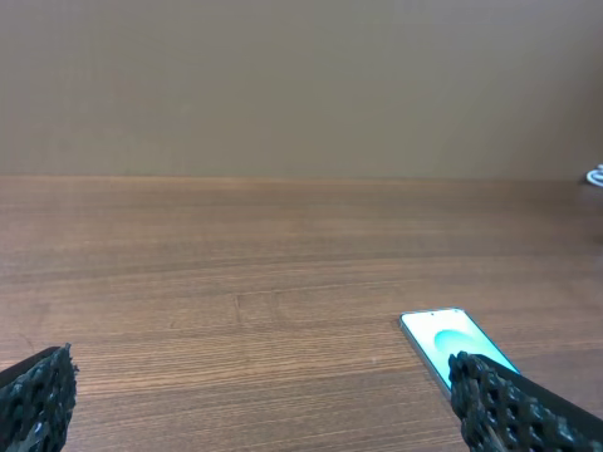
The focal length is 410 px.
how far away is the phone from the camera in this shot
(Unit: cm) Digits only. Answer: 35.9
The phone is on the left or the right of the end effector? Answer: right
